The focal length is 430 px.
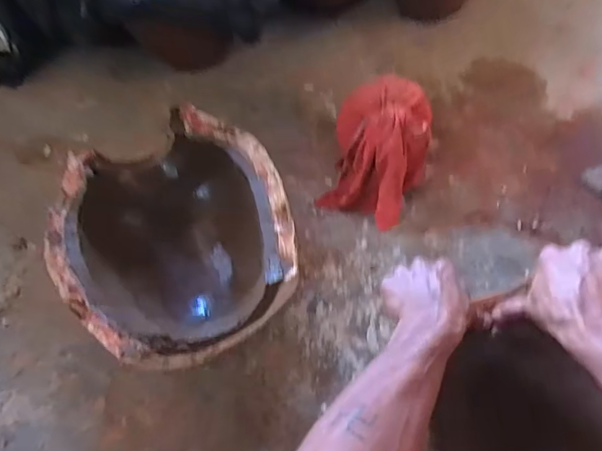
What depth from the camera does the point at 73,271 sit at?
55.0 cm

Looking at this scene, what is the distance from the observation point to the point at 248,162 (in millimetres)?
616

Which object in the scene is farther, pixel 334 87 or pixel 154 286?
pixel 334 87

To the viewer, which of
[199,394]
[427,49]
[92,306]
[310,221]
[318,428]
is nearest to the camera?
[318,428]

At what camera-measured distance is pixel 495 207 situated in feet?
2.281

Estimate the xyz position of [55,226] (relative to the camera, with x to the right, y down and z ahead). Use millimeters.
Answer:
(-309, 1, 576)

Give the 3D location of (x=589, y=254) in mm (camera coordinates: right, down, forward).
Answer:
(283, 28, 406)

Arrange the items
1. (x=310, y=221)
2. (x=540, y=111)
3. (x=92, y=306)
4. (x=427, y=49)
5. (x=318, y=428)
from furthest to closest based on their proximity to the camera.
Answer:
(x=427, y=49) > (x=540, y=111) > (x=310, y=221) > (x=92, y=306) > (x=318, y=428)

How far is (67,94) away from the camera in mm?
952

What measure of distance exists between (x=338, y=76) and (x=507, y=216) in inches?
17.62

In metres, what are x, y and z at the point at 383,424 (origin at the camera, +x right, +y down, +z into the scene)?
(0.055, 0.132, 0.284)

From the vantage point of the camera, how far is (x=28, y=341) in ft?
2.202

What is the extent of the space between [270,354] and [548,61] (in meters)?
0.819

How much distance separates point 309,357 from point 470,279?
0.856 ft

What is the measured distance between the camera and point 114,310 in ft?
1.693

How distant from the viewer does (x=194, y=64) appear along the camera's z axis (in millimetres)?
977

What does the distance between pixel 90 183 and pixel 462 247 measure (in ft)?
1.795

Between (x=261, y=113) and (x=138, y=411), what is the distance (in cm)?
55.4

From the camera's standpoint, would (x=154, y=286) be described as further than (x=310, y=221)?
No

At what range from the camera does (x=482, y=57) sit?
864mm

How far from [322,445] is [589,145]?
2.408 feet

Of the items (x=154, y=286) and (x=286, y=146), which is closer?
(x=154, y=286)

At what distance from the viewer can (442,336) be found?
0.364 m
